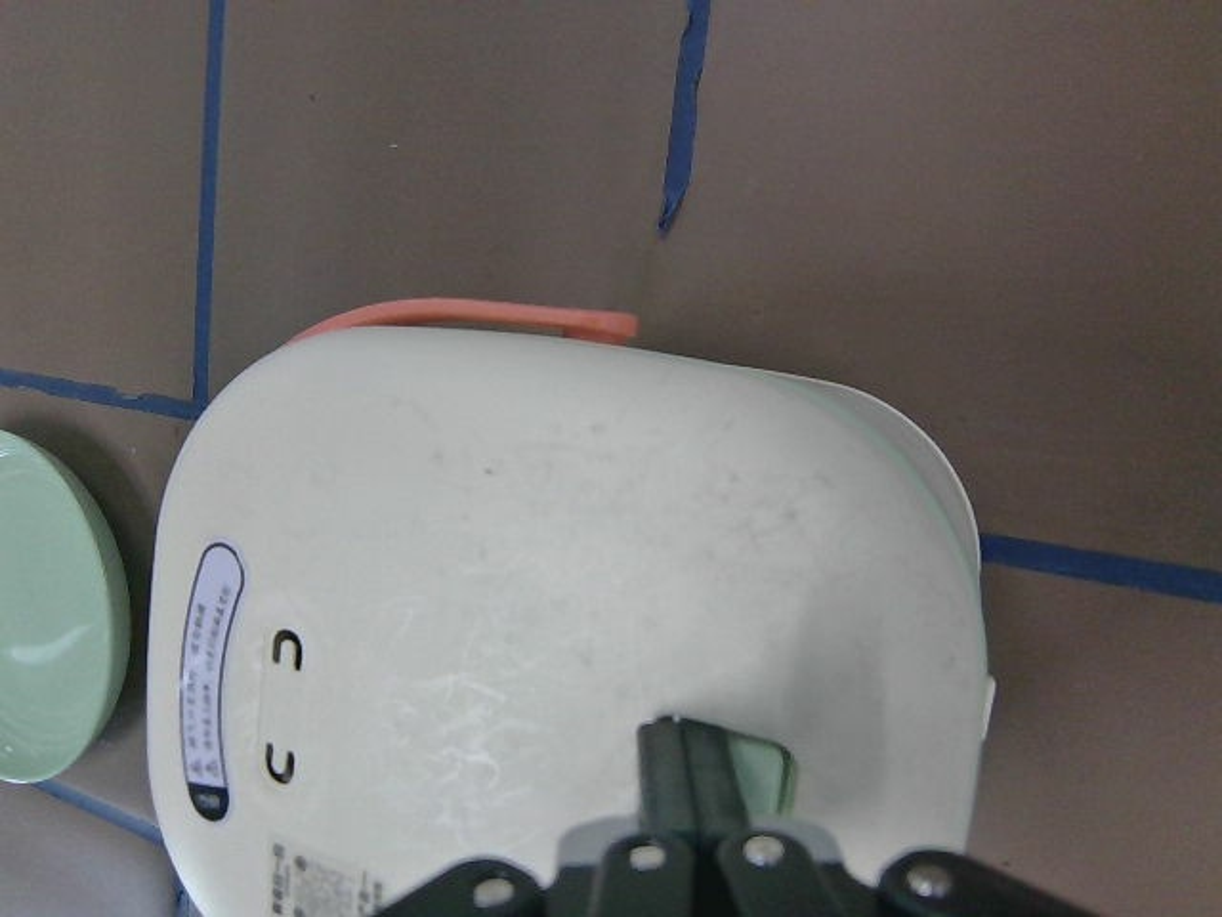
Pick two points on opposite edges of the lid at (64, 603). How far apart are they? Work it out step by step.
Real size ≈ 16.9 cm
Opposite edges: (64, 469), (64, 768)
Size in the image = 768 - 469 = 299 px
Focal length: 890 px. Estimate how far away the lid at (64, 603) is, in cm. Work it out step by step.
Depth = focal length · real size / size in the image = 890 · 16.9 / 299 = 50.3 cm
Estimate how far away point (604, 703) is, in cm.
15.9
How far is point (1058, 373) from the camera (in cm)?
29.2
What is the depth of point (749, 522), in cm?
15.0
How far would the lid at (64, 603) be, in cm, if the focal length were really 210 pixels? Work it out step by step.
Depth = focal length · real size / size in the image = 210 · 16.9 / 299 = 11.9 cm
